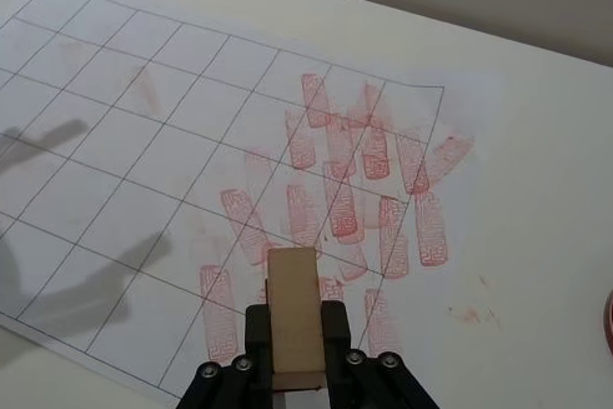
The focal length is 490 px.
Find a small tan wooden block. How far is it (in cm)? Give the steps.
Pixel: (294, 295)
Endpoints: (290, 247), (299, 390)
Size in the image = √((299 − 290)² + (390 − 247)²) = 143 px
Physical size ≈ 4.8 cm
Depth = focal length × physical size ÷ size in the image = 490 × 4.8 ÷ 143 = 16.4 cm
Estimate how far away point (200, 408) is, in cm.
13.3
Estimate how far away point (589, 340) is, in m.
0.194
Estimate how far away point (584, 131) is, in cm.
24.1
